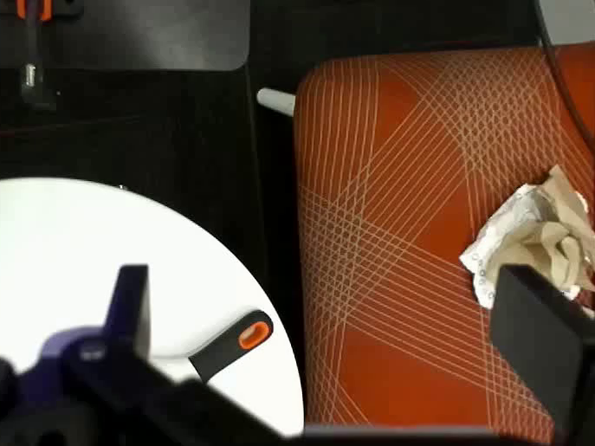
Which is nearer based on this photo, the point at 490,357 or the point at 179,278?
the point at 179,278

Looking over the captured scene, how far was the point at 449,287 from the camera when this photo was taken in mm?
1179

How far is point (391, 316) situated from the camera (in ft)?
3.788

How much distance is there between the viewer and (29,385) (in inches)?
4.27

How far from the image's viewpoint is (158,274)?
0.691m

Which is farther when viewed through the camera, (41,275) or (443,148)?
(443,148)

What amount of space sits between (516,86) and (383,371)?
54.5 cm

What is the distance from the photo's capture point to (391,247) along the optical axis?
1133 mm

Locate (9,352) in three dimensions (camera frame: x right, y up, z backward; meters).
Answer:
(-0.309, -0.140, -0.647)

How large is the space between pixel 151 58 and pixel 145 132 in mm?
837

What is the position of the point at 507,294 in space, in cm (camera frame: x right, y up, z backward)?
(5.0, -1.7, -16.3)

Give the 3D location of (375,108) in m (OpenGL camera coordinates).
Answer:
(0.126, 0.191, -1.093)

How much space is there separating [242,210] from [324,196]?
42.1 centimetres

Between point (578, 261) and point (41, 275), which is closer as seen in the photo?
point (41, 275)

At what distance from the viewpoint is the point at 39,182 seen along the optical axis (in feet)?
2.073

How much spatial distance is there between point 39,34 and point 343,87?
64.4 cm

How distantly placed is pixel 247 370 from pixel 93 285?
20.9 centimetres

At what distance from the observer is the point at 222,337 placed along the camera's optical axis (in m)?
0.714

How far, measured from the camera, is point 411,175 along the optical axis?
3.681ft

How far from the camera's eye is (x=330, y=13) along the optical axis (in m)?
1.506

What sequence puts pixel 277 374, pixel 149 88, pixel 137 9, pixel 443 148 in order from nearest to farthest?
pixel 137 9 → pixel 277 374 → pixel 443 148 → pixel 149 88

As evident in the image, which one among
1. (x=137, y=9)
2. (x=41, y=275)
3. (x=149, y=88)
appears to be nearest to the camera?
(x=137, y=9)

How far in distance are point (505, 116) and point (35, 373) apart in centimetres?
113.5
